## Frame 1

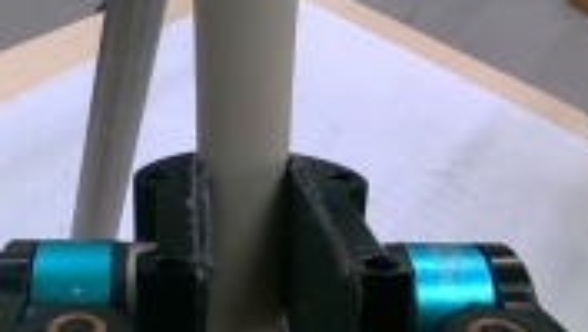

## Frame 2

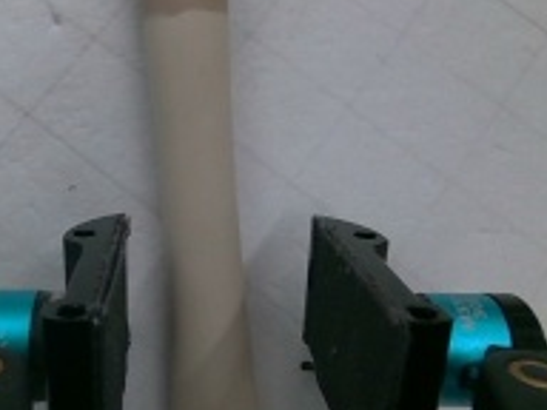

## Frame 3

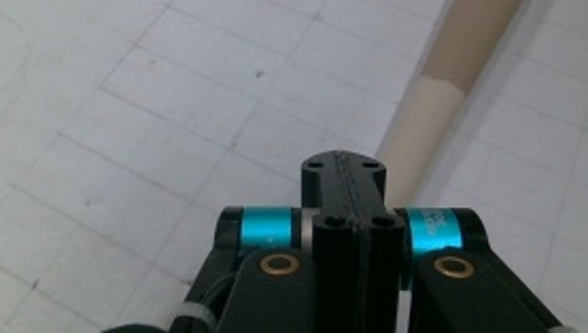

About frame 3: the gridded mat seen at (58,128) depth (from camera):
14 cm.
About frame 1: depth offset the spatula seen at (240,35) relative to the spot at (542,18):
-287 cm.
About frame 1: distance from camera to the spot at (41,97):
54 cm.
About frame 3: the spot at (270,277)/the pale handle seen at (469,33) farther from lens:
The pale handle seen at (469,33).
